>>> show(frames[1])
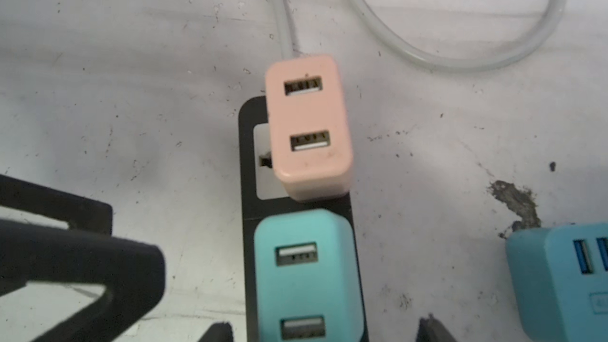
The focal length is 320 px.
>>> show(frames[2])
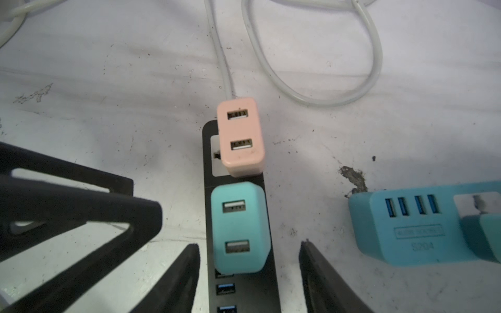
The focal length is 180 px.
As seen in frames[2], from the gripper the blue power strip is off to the right.
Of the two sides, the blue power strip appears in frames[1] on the right.
